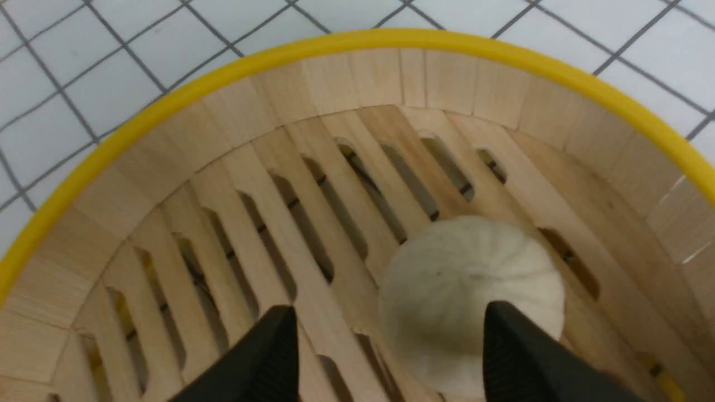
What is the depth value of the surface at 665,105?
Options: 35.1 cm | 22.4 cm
22.4 cm
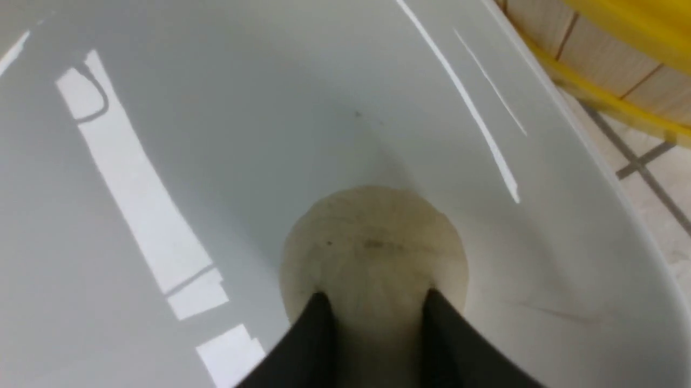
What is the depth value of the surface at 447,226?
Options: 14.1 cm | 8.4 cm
14.1 cm
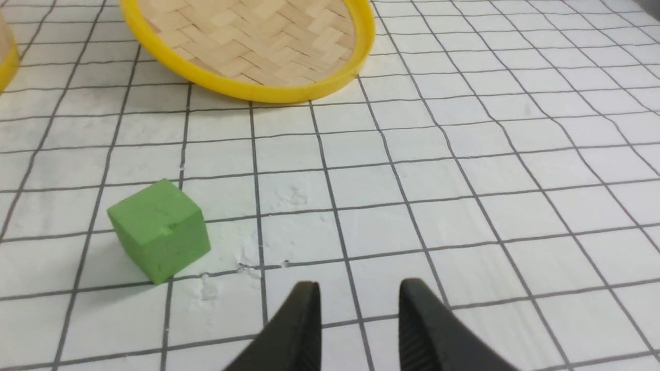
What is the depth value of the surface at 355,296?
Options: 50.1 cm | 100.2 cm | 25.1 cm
25.1 cm
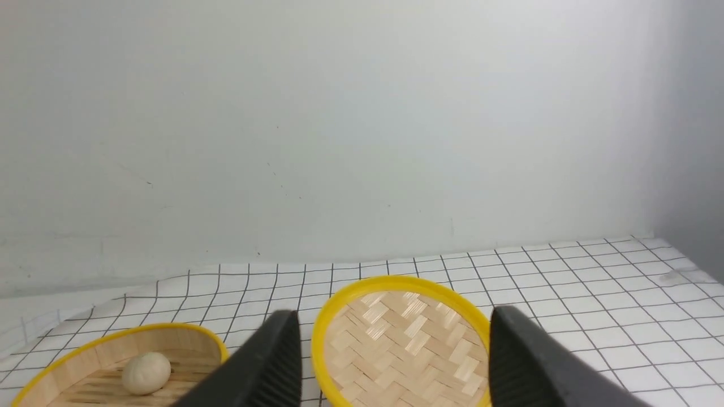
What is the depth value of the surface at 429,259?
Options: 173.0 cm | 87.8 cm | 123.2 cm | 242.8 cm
87.8 cm
